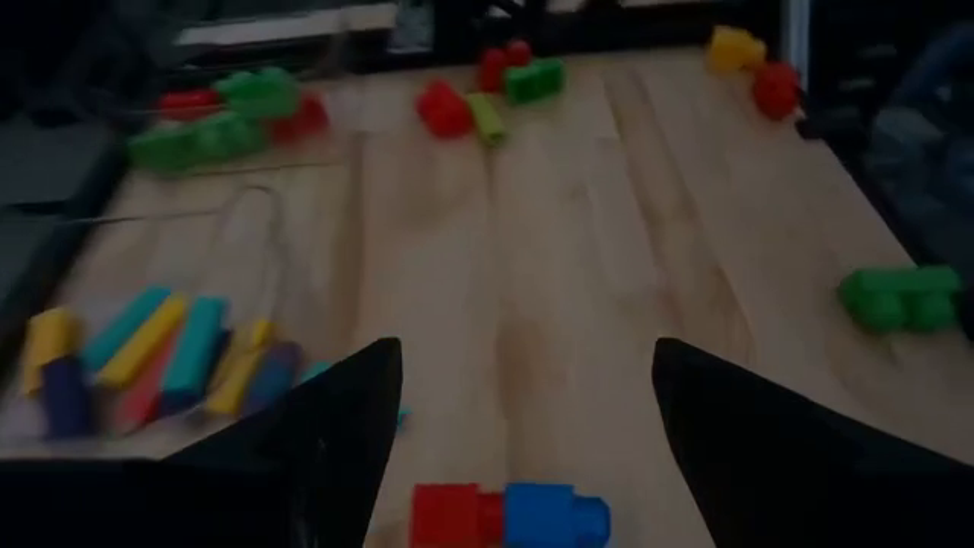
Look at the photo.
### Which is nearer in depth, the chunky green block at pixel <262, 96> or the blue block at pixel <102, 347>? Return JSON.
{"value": "blue block"}

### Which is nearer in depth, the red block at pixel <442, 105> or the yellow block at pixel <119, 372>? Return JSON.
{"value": "yellow block"}

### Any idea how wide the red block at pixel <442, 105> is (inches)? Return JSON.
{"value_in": 2.6}

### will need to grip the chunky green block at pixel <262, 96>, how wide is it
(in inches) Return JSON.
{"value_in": 1.7}

